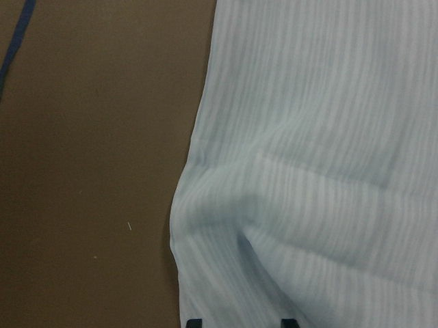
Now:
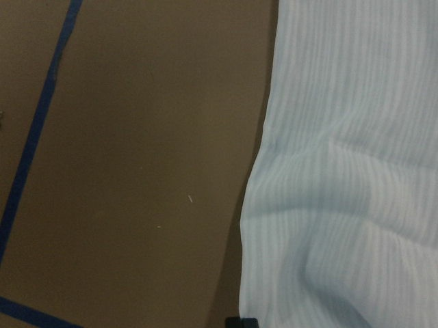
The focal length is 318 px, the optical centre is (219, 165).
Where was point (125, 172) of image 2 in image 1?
[60, 198]
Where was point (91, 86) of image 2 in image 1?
[32, 108]
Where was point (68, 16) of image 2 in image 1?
[14, 36]
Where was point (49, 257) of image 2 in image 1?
out of view
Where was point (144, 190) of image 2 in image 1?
[78, 218]
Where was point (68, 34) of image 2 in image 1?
[13, 55]
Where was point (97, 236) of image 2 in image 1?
[29, 266]
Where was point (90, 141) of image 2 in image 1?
[28, 165]
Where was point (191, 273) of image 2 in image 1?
[122, 310]
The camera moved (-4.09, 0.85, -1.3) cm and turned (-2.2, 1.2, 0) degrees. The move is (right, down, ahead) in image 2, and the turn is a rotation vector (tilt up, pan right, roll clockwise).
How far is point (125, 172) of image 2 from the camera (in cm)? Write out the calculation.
In image 1: (60, 198)
Lens distortion: small
Corrected for the turn = (60, 198) rotated by (2.2, -1.2, 0) degrees = (52, 186)
Parallax in x = 52 - 125 = -73 px
Pixels from centre = 52 - 219 = -167 px
Depth = (focal length × move right - pixels from centre × move ahead) / parallax = (318 × (-4.09) - (-167) × (-1.3)) / (-73) = (-1300.62 - 217.1) / (-73) = -1517.72 / (-73) = 20.8 cm
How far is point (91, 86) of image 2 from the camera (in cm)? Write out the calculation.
In image 1: (32, 108)
Lens distortion: small
Corrected for the turn = (32, 108) rotated by (2.2, -1.2, 0) degrees = (21, 94)
Parallax in x = 21 - 91 = -70 px
Pixels from centre = 21 - 219 = -198 px
Depth = (focal length × move right - pixels from centre × move ahead) / parallax = (318 × (-4.09) - (-198) × (-1.3)) / (-70) = (-1300.62 - 257.4) / (-70) = -1558.02 / (-70) = 22.3 cm
